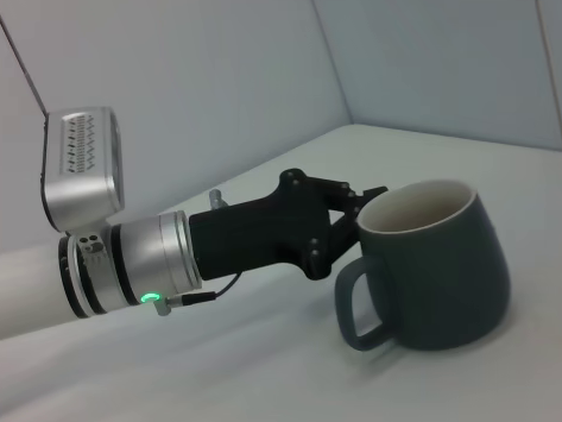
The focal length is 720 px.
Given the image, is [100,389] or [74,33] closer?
[100,389]

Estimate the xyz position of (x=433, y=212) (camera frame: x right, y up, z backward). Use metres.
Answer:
(0.102, -0.001, -0.478)

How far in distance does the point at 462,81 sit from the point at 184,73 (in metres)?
0.349

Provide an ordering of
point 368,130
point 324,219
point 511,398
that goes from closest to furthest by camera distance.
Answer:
point 511,398, point 324,219, point 368,130

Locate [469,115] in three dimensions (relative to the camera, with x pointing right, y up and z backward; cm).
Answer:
(20.7, 10.4, -77.8)

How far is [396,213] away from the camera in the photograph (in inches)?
18.95

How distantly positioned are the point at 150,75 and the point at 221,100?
0.098m

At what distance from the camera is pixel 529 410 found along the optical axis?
1.264ft

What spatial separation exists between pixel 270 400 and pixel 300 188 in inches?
5.57

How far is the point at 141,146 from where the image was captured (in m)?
0.905

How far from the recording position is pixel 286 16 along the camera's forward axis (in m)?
0.950

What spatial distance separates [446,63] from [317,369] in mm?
419

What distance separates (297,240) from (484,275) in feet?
0.400

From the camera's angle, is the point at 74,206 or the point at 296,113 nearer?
the point at 74,206

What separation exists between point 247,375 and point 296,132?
0.535 metres

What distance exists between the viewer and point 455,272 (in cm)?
43.4

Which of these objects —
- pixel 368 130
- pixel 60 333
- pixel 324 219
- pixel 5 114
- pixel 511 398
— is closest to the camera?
pixel 511 398

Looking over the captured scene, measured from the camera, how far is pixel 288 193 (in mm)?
492

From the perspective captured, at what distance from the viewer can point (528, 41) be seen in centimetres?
65.1

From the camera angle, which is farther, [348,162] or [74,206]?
[348,162]

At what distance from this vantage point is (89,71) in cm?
85.9

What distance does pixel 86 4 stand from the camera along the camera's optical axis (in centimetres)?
84.1

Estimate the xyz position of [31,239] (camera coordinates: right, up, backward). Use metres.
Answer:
(-0.295, -0.033, -0.875)
